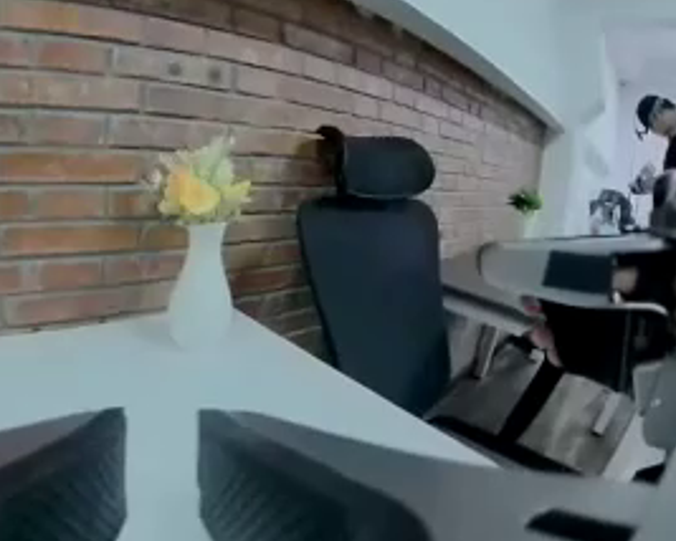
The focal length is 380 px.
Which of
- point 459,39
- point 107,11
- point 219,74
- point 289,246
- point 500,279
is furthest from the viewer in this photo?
point 459,39

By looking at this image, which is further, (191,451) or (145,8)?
(145,8)

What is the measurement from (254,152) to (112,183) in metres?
0.30

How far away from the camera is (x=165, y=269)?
25.48 inches

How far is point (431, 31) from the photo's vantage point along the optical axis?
1.00m

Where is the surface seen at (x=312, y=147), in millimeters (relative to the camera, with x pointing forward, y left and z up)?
(868, 46, 276)

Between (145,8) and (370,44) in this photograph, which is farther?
(370,44)

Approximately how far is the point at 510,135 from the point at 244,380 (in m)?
1.92

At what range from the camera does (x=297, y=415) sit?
1.607 ft

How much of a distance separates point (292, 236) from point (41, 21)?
66.7 cm

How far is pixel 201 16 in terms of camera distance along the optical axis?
1.869 feet

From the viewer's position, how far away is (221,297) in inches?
22.41

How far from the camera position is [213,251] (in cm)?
54.6

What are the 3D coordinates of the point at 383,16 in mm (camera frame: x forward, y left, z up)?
(898, -159, 618)

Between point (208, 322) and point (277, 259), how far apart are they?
1.093ft

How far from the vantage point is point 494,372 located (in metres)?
2.40

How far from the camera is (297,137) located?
2.700 feet

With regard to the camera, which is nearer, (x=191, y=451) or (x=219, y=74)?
(x=191, y=451)

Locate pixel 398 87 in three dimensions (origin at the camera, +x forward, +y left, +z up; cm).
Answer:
(109.6, -20.1, 51.2)

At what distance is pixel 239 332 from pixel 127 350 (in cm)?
20.3

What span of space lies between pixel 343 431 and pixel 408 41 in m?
1.08

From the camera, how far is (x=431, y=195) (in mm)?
1387

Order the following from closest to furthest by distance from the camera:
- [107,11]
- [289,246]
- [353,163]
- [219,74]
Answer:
[107,11]
[219,74]
[353,163]
[289,246]
